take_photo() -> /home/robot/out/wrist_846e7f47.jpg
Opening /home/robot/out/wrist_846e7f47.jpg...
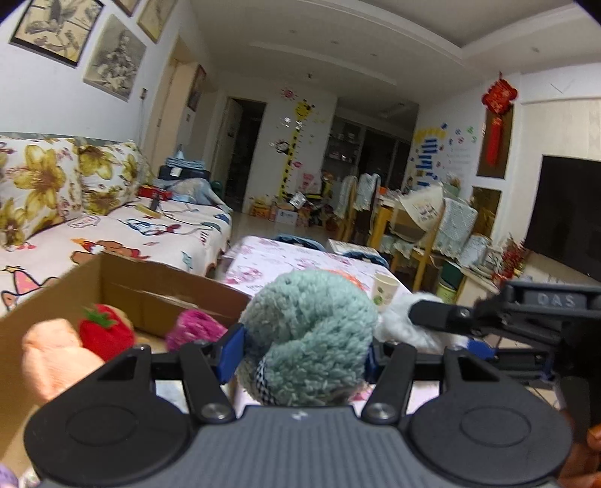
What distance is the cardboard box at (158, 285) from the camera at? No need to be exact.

approx. 27 cm

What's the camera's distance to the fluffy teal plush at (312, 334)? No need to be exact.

approx. 11 cm

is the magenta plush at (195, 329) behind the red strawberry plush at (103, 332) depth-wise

yes

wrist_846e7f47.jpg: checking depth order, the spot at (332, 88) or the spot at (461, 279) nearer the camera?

the spot at (461, 279)

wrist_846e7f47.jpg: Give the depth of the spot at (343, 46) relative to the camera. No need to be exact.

approx. 197 cm

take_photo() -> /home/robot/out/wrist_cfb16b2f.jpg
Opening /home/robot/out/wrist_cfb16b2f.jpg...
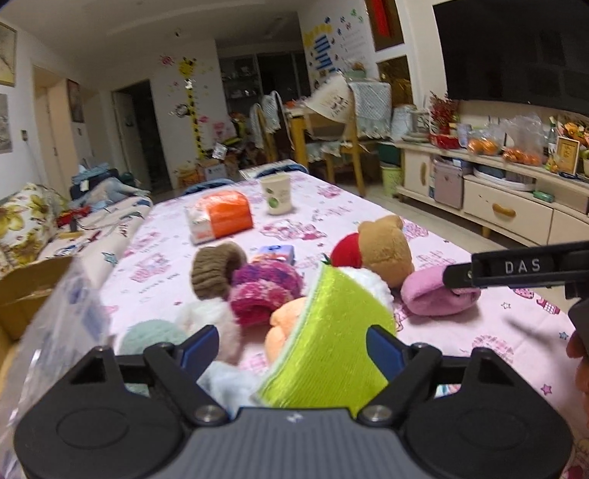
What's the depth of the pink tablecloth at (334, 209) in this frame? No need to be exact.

approx. 52 cm

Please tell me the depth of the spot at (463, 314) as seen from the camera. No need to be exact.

approx. 22 cm

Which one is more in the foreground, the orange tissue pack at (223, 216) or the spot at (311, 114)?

the orange tissue pack at (223, 216)

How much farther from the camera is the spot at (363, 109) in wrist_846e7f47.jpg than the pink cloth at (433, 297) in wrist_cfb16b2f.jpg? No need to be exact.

344 cm

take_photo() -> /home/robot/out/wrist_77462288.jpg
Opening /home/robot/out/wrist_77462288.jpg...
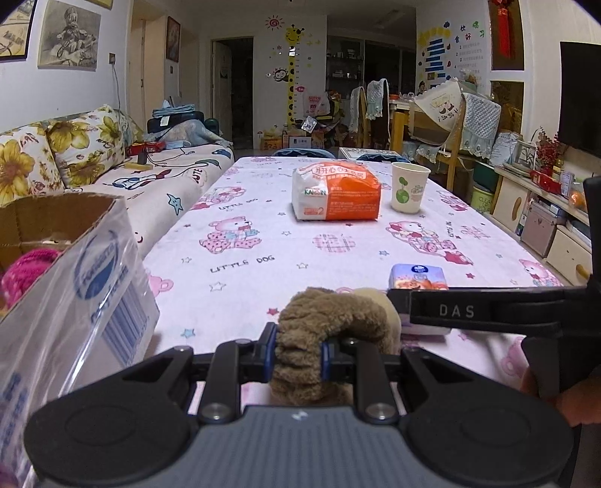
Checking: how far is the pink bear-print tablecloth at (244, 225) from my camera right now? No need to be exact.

approx. 33 cm

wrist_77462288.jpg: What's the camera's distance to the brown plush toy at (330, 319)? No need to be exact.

approx. 11 cm

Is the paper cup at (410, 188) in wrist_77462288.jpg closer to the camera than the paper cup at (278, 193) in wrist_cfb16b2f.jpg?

yes

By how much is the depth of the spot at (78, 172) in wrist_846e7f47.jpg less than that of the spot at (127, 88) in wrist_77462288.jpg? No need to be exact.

59 cm

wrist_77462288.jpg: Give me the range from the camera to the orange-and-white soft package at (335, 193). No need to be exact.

approx. 32 cm

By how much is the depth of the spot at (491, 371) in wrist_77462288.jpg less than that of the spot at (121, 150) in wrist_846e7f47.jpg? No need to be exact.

90 cm

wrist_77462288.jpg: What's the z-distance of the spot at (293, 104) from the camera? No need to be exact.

approx. 313 cm

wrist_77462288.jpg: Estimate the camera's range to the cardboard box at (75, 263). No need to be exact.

approx. 8 cm

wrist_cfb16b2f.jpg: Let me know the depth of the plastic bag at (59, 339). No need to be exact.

approx. 15 cm

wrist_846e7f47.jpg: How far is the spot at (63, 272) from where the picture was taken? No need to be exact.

approx. 50 cm

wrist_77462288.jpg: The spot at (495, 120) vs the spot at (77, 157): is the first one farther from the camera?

yes

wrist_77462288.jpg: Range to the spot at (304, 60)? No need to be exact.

approx. 284 cm

